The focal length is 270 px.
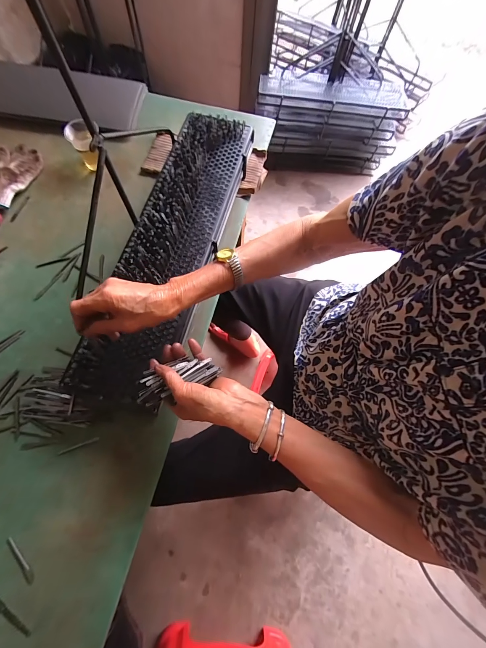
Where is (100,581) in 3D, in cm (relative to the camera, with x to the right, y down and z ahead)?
(-19.7, 35.7, 36.3)

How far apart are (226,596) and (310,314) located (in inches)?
35.81

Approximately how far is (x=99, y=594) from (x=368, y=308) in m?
0.53

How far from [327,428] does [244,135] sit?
1.967 feet

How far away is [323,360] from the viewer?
42.9 cm

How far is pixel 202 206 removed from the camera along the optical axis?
524 millimetres

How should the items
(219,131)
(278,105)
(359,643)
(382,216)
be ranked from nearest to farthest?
1. (382,216)
2. (219,131)
3. (359,643)
4. (278,105)

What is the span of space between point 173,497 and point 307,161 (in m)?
1.58

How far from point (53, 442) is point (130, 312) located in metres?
0.27

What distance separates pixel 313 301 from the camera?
56.0cm

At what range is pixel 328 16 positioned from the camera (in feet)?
5.33

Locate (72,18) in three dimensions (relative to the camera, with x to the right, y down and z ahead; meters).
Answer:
(-0.772, -1.374, 1.256)

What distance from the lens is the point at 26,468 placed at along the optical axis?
404 mm

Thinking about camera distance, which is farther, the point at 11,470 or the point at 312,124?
the point at 312,124

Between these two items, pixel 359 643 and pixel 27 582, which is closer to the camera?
pixel 27 582

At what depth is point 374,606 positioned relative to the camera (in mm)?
824

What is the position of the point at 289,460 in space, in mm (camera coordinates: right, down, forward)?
(53, 156, 309)

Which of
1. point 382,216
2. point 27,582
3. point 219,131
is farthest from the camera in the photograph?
point 219,131

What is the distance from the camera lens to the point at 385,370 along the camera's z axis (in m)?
0.29

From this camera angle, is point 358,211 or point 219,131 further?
point 219,131

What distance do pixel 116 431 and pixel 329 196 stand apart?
1.49 meters

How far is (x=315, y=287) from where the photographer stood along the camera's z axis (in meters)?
0.59

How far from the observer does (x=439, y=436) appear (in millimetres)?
236
